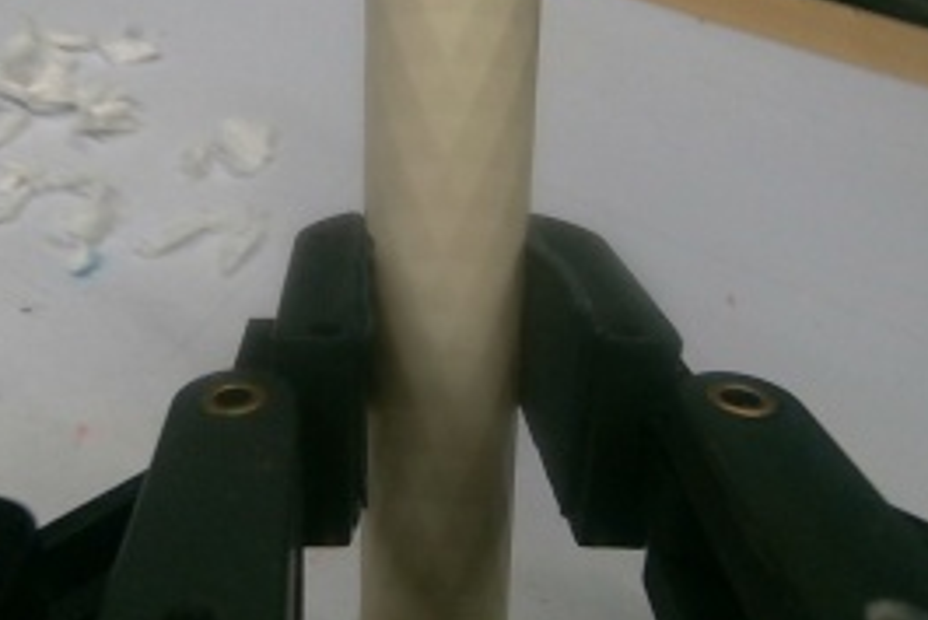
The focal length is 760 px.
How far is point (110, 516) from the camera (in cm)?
7.0
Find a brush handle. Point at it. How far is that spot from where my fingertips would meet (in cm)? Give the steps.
Where the fingertips would meet: pixel (440, 303), depth ≈ 11.2 cm
Brush handle: pixel (449, 190), depth ≈ 8.8 cm
Forward = object depth - fingertip depth = 8.8 - 11.2 = -2.4 cm
Right of the fingertips ≈ -0.1 cm
Down from the fingertips ≈ -1.4 cm
Straight-line distance = √(forward² + right² + down²) = √((-2.4)² + (-0.1)² + (-1.4)²) = 2.8 cm
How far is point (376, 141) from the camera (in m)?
0.09
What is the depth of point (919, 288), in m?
0.25
